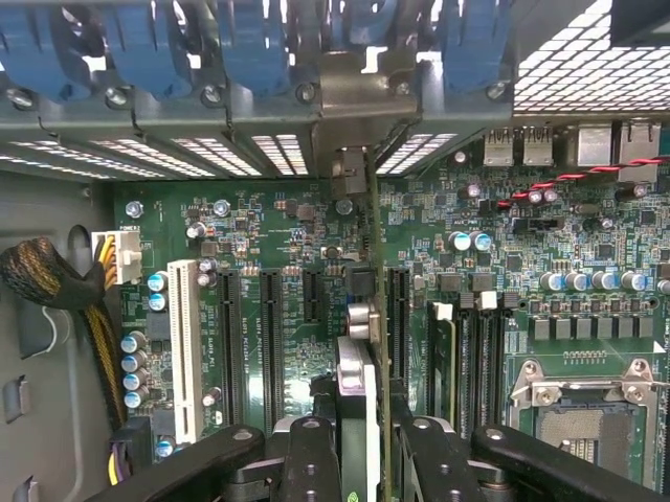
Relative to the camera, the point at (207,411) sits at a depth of 203 millimetres.
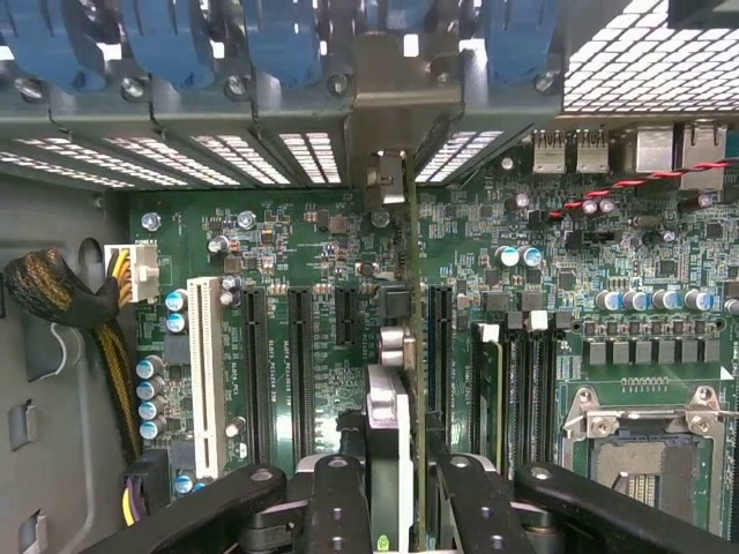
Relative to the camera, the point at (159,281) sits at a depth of 200 millimetres.
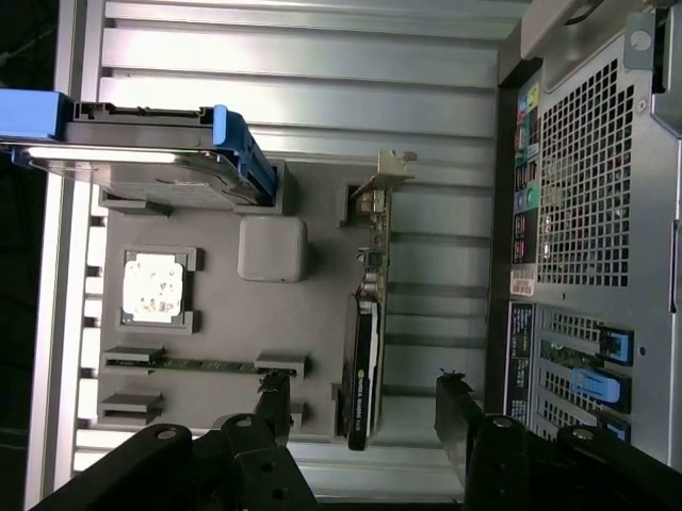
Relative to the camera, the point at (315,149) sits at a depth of 333 millimetres.
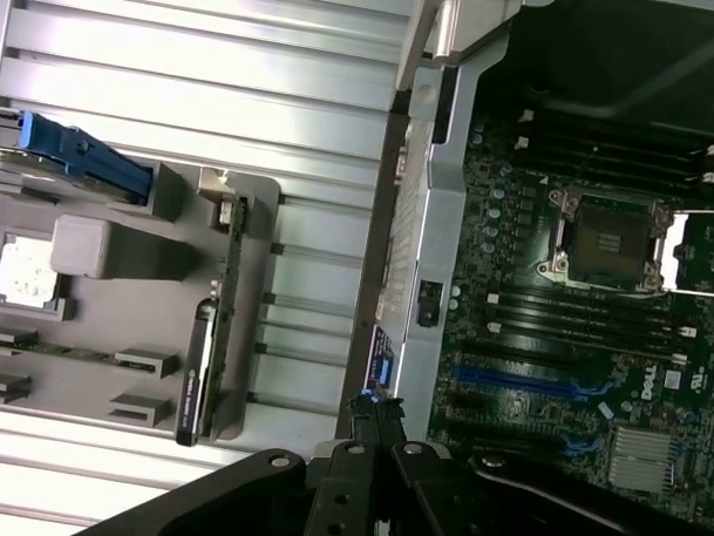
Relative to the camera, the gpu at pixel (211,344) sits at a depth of 282 millimetres.
